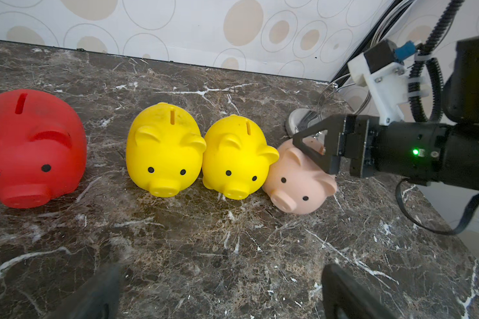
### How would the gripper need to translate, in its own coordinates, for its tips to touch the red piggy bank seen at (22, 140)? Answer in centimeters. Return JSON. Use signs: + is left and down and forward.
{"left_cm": 17.7, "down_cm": -0.9, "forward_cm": 11.7}

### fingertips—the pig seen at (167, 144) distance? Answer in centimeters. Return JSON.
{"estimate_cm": 17.4}

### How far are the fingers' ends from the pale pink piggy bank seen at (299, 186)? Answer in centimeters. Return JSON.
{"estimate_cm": 24.6}

